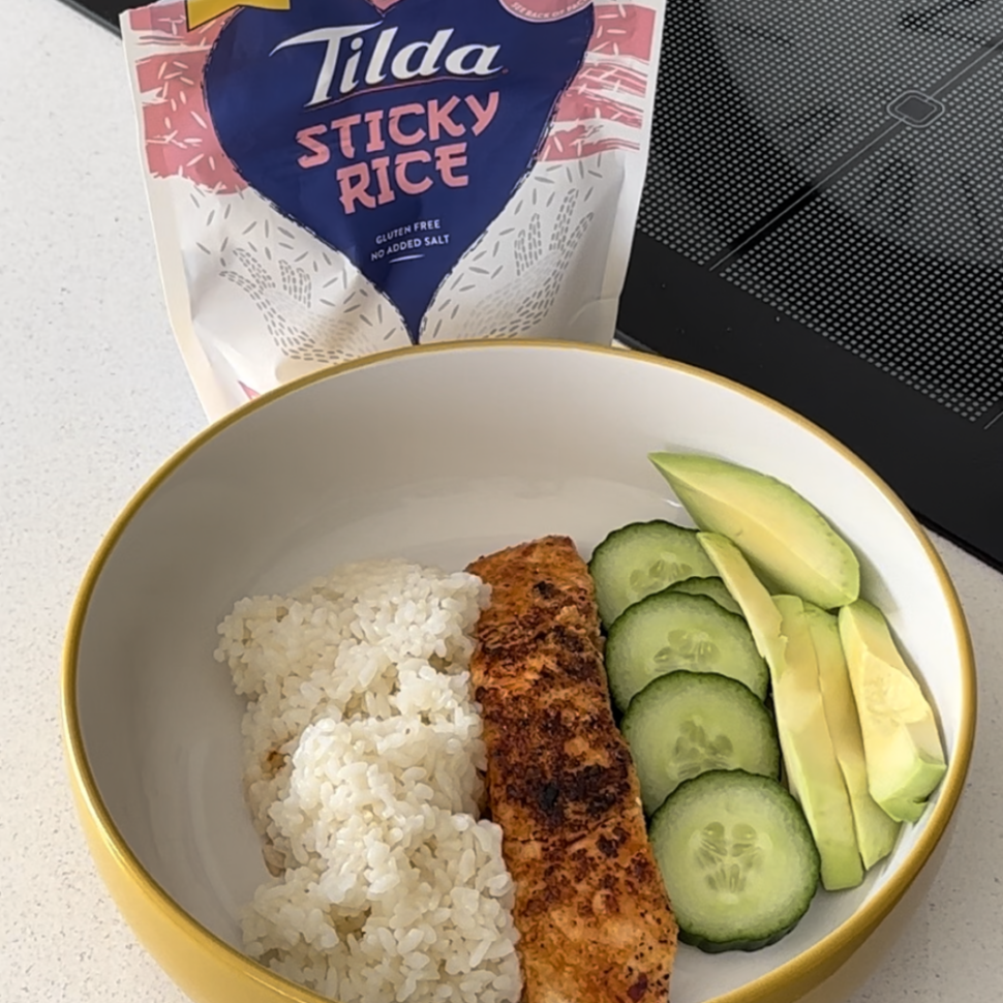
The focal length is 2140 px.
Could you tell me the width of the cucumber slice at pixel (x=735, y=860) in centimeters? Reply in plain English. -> About 4.4 centimetres.
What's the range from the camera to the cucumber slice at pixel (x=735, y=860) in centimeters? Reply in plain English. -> Roughly 51.1 centimetres from the viewpoint.
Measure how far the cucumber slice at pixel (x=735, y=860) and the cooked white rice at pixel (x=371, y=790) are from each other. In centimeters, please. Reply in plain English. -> Roughly 8.8 centimetres in a straight line.
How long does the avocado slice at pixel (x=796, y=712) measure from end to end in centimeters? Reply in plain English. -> Roughly 9.5 centimetres at its longest.
